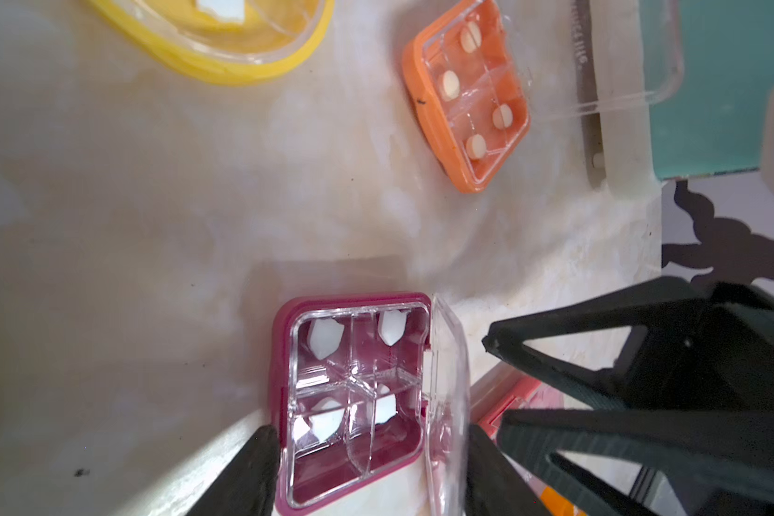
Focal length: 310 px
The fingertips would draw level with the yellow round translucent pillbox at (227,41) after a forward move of 4 cm.
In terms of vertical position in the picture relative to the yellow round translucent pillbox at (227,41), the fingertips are further down.
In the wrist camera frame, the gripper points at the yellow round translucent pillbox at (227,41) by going up.
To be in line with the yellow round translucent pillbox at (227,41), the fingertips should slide 4 cm to the left.
